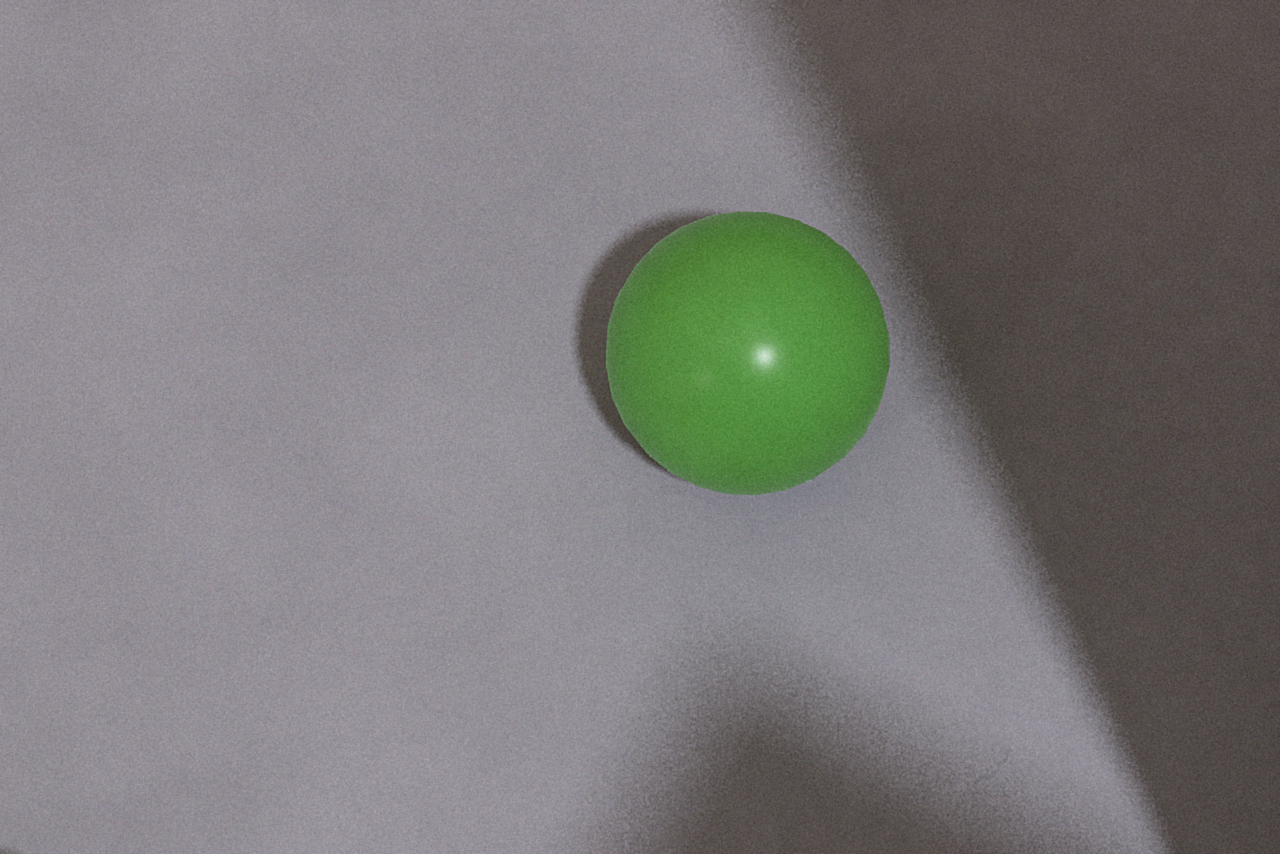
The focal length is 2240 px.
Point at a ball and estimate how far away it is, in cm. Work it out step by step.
Location: (747, 352)
Edge pixels: (606, 353), (889, 353)
Apparent size = 889 - 606 = 283 px
Actual size ~ 3.9 cm
Distance = focal length * actual size / apparent size = 2240 * 3.9 / 283 = 30.9 cm
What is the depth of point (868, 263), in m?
0.34
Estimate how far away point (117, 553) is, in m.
0.32
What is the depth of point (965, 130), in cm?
34.9
